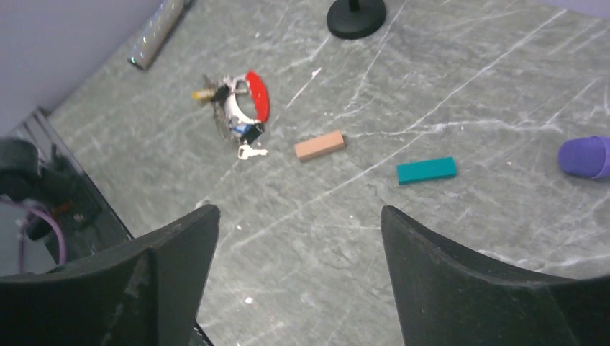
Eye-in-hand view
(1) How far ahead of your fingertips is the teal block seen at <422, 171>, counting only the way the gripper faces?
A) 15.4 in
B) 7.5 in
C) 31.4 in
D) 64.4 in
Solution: B)
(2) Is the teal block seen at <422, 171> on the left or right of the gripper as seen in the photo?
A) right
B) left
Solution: A)
